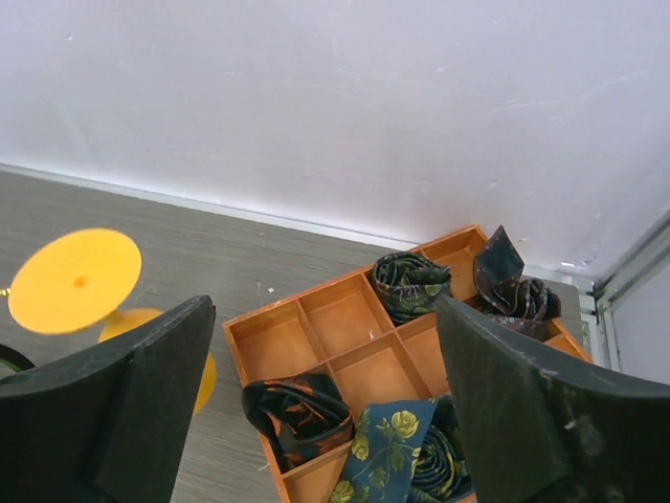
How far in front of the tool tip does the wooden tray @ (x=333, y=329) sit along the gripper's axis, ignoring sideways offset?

Approx. 17.2 cm.

